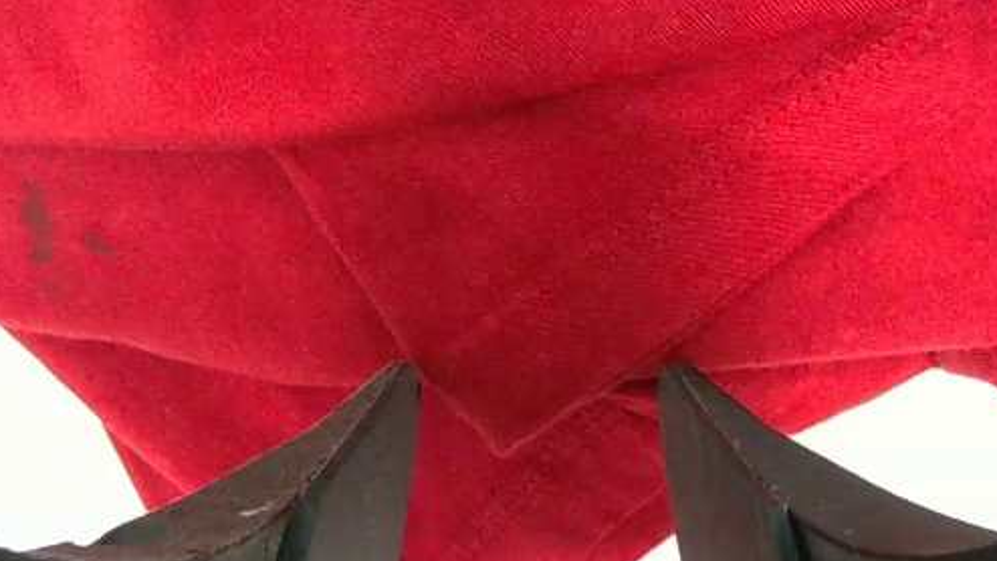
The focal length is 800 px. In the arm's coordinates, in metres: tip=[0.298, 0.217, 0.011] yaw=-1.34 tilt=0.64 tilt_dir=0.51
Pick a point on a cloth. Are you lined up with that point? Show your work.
Cloth: pixel (539, 87)
Spot straight below the gripper: (536, 384)
Offset right in the image ≈ 0.004 m
Offset up in the image ≈ 0.055 m
Image right, in the arm's axes = (cos(yaw), sin(yaw)) = (cos(-1.34), sin(-1.34)) = (0.229, -0.973)
Image up, in the arm's axes = (-sin(yaw), cos(yaw)) = (0.973, 0.229)
Move = offset right · image right + offset up · image up = 0.004 · (0.229, -0.973) + 0.055 · (0.973, 0.229) = (0.054, 0.009) m
Target = tip + move = (0.298, 0.217) + (0.054, 0.009) = (0.352, 0.226) m
Length of the move = √(0.054² + 0.009²) = 0.055 m
Lined up (within 0.02 m)? 0.055 ≥ 0.02, so no
